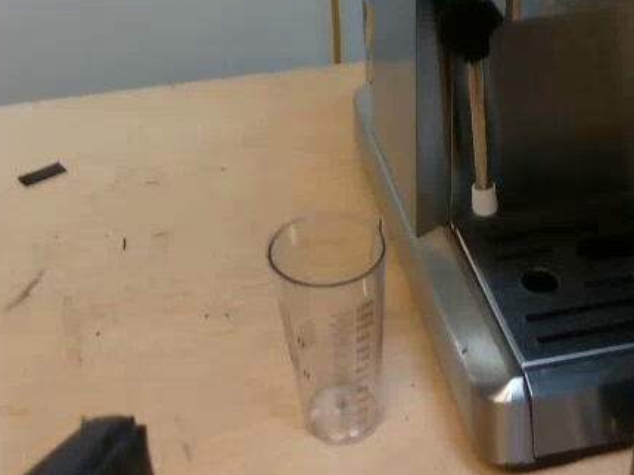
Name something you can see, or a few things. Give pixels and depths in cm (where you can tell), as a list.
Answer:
- steam wand (478, 136): 42.9 cm
- clear measuring glass (329, 328)
- small dark scrap (42, 173): 65.0 cm
- espresso machine (599, 188): 48.8 cm

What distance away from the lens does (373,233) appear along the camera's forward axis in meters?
0.399

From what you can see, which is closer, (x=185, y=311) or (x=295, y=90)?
(x=185, y=311)

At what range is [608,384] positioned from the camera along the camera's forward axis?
0.393 m

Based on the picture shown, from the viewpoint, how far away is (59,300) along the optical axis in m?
0.545

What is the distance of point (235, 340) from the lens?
0.507m

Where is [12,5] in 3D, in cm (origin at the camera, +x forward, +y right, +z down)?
(113.2, -36.8, -28.1)

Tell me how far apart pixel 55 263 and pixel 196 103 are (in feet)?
0.659

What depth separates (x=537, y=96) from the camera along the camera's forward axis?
444mm

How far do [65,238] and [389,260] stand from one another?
0.693 ft

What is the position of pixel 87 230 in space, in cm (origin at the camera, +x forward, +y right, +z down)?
(59.8, -14.9, -0.4)

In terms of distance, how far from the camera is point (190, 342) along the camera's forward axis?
1.665 ft

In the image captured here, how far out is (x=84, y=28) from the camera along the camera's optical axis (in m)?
1.164

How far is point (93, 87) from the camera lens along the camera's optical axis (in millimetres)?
1210

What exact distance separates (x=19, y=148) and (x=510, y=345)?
1.404ft

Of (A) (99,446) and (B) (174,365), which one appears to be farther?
(B) (174,365)

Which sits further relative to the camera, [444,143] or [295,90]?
[295,90]

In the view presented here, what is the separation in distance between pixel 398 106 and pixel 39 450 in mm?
256
